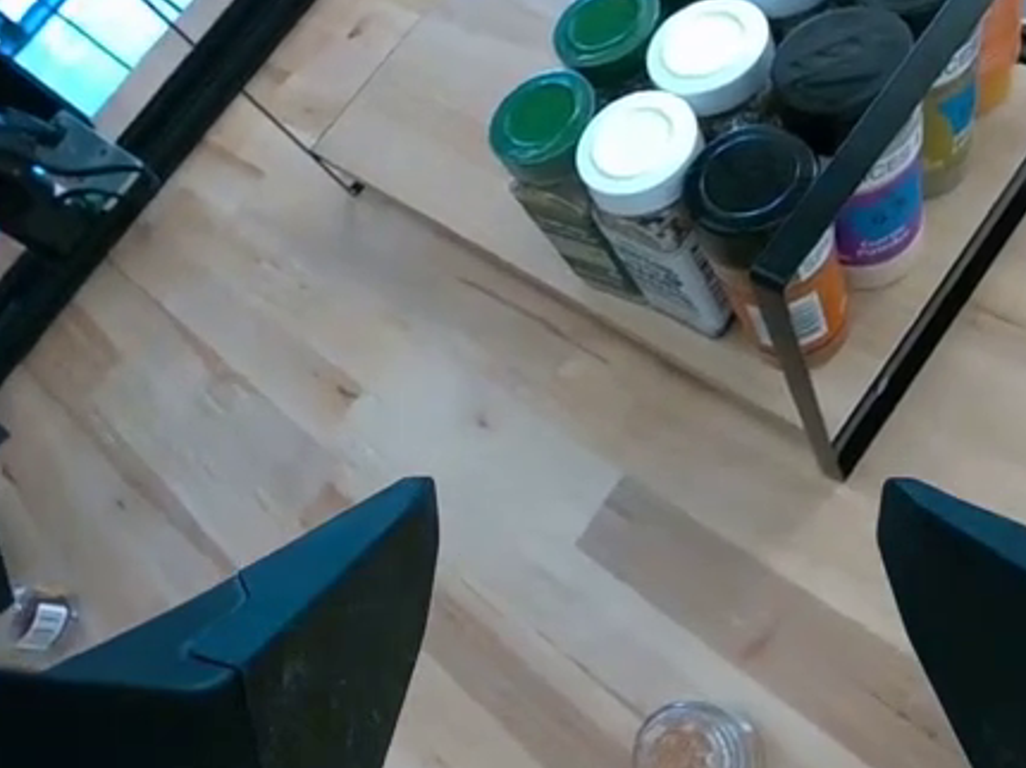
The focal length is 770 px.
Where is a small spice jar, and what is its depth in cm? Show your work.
Pixel: (709, 48)
Opposite edges: (657, 85), (771, 49)
Size in the image = sqrt((771 - 657)**2 + (85 - 49)**2) = 120 px
Physical size ~ 4.1 cm
Depth = focal length * physical size / size in the image = 770 * 4.1 / 120 = 26.3 cm
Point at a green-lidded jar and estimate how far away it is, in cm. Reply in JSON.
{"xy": [604, 29], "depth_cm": 30.0}
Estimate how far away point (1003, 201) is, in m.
0.330
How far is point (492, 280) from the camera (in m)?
0.475
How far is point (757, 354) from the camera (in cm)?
33.8
